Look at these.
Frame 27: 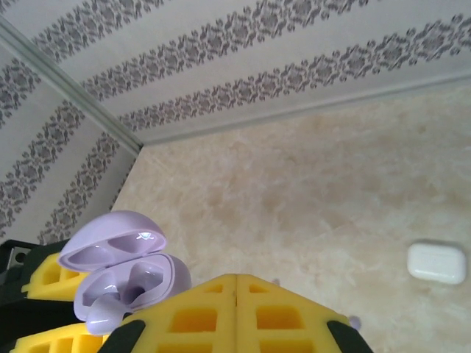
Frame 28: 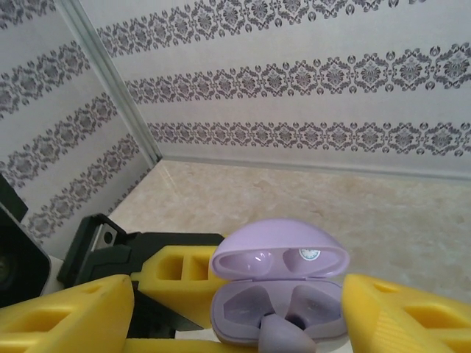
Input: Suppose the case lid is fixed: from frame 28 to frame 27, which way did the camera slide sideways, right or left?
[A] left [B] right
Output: [B]
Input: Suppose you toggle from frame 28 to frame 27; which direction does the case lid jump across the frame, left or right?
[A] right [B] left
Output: [B]
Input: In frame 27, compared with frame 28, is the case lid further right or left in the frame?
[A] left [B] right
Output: [A]
